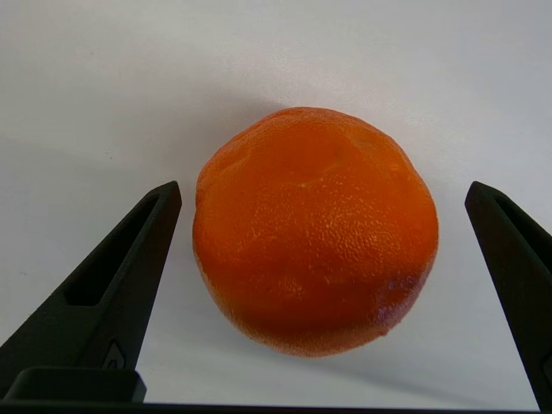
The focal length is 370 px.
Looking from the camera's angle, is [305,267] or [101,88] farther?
[101,88]

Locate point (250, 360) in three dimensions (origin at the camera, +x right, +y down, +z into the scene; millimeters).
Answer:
(-13, 79, 191)

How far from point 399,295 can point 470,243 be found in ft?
0.395

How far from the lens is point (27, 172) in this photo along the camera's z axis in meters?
0.163

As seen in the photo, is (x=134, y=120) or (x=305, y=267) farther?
(x=134, y=120)

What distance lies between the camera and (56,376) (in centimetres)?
6.2

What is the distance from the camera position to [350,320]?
0.296 ft

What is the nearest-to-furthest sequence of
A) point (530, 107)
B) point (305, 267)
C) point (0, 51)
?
point (305, 267), point (0, 51), point (530, 107)

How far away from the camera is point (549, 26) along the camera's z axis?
0.563 feet

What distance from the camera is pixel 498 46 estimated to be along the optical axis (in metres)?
0.171

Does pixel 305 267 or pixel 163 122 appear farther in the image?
pixel 163 122

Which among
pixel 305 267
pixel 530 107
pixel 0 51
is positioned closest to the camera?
pixel 305 267

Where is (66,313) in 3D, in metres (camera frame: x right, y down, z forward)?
(-0.043, 0.022, 0.077)

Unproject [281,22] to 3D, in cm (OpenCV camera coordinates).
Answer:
(0.3, -8.0, 16.0)

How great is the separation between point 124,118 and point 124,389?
5.06 inches

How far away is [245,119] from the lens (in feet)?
0.548

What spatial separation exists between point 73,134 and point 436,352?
0.212m

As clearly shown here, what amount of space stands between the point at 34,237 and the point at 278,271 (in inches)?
5.34

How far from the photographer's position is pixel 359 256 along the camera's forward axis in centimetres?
8.6

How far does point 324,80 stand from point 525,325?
123 mm

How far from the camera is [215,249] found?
0.093 metres

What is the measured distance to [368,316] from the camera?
0.091 metres
